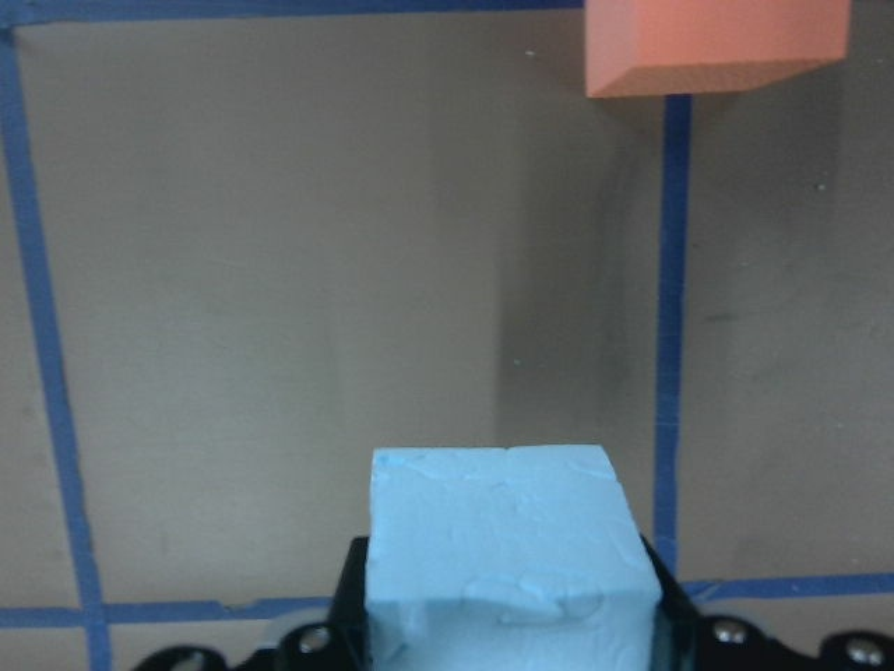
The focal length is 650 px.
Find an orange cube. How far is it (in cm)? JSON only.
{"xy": [713, 42], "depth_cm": 17.2}
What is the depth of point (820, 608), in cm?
27.4
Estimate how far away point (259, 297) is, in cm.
24.4
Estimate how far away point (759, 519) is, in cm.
26.6
